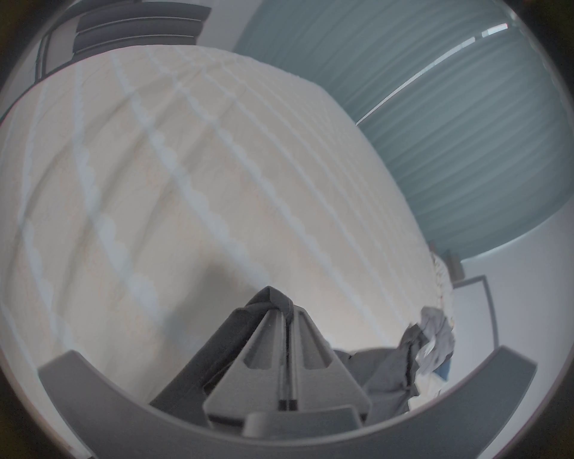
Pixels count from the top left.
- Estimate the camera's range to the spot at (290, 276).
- 15.4 centimeters.
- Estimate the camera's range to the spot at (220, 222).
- 13.0 centimeters.
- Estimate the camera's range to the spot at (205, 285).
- 10.6 centimeters.
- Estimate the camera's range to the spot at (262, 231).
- 15.3 centimeters.
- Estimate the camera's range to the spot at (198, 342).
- 8.7 centimeters.
